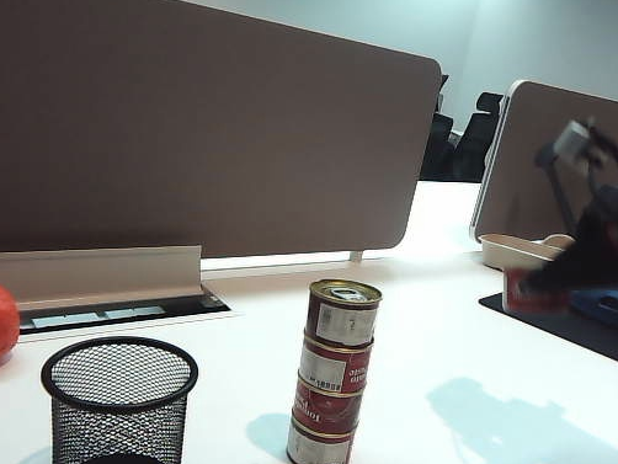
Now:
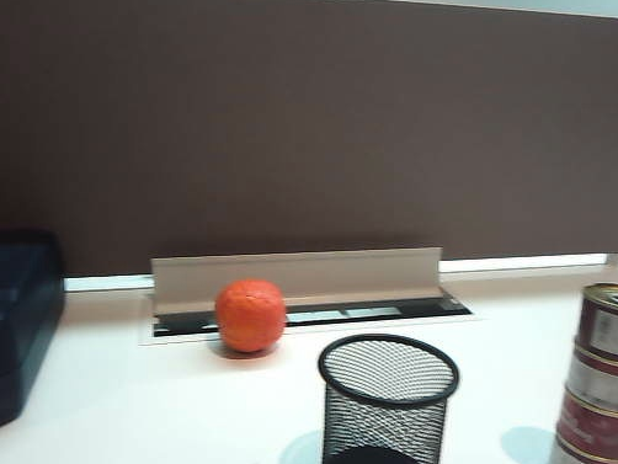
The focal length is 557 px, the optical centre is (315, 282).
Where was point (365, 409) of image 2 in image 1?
[98, 416]
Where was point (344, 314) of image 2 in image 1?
[101, 316]
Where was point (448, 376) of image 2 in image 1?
[187, 373]
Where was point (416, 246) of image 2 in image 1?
[178, 244]
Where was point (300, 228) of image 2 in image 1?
[43, 224]
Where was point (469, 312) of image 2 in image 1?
[228, 308]
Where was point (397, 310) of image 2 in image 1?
[160, 309]
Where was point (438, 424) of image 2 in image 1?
[179, 421]
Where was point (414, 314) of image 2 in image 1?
[175, 313]
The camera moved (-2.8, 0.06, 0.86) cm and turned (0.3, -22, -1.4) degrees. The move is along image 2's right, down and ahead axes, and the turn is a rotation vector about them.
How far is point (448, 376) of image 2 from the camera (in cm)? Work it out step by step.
Same point in image 1: (187, 373)
Lens distortion: small
Without the rotation = (187, 373) rotated by (-0.3, 22, 1.4) degrees = (402, 374)
Shift in x = 402 - 448 = -46 px
Pixels from centre = 402 - 315 = 87 px
Depth = (focal length * move right - pixels from centre * move ahead) / shift = (557 * (-2.8) - 87 * 0.86) / (-46) = (-1559.6 - 74.82) / (-46) = -1634.42 / (-46) = 35.5 cm
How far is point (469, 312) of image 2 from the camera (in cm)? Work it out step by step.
Same point in image 1: (228, 308)
Lens distortion: small
Without the rotation = (228, 308) rotated by (-0.3, 22, 1.4) degrees = (444, 312)
Shift in x = 444 - 469 = -25 px
Pixels from centre = 444 - 315 = 129 px
Depth = (focal length * move right - pixels from centre * move ahead) / shift = (557 * (-2.8) - 129 * 0.86) / (-25) = (-1559.6 - 110.94) / (-25) = -1670.54 / (-25) = 66.8 cm
